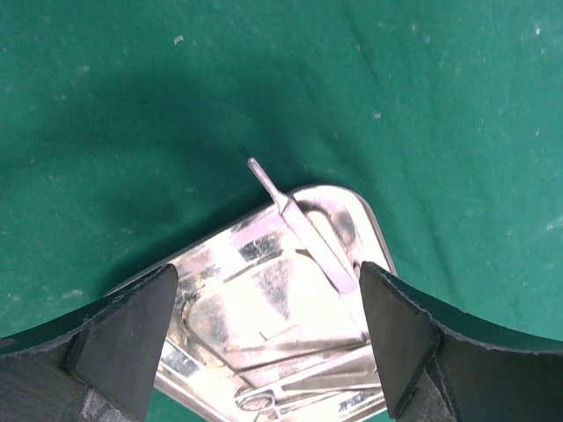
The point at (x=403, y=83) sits 0.156 m from the camera.
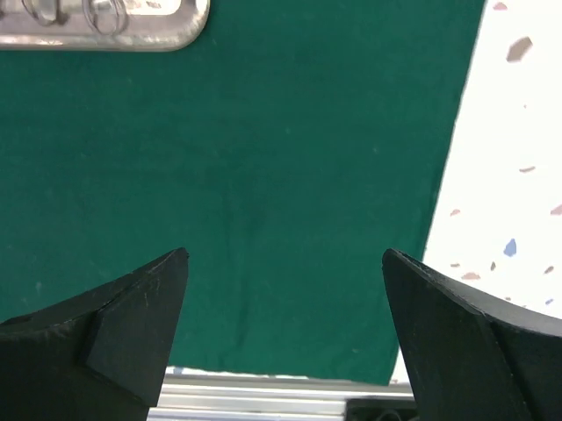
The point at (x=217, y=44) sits 0.244 m from the camera.
